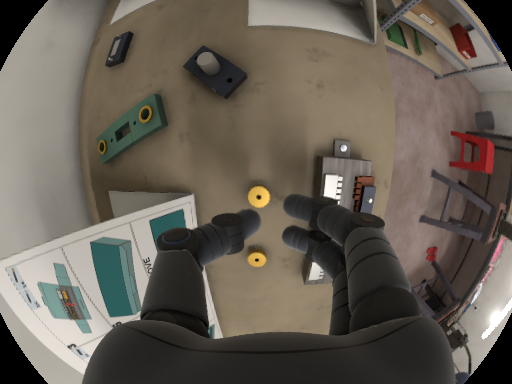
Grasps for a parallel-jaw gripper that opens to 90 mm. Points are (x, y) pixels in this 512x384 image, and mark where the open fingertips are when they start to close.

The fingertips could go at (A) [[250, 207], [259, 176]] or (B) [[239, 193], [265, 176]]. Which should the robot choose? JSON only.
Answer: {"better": "A", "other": "slips"}

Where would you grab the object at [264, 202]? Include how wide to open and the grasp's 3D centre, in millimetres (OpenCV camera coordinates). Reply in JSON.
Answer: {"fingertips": [[240, 190], [278, 197]], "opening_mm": 50, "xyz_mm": [5, 3, 217]}

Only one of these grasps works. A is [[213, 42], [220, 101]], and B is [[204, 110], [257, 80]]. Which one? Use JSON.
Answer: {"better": "A", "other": "slips"}

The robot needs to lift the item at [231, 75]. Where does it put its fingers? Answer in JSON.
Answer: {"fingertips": [[196, 87], [229, 52]]}

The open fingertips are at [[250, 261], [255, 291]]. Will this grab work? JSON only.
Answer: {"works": false, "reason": "finger_hits_object"}

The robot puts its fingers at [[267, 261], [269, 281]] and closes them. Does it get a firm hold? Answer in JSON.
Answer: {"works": false, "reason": "misses"}

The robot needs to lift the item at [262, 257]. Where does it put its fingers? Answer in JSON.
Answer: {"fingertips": [[240, 253], [273, 256]]}

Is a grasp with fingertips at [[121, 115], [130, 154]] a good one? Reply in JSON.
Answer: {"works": true}

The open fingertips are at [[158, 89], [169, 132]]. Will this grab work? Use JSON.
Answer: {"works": false, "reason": "off_balance"}

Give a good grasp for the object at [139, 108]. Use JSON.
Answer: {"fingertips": [[125, 108], [134, 155]]}

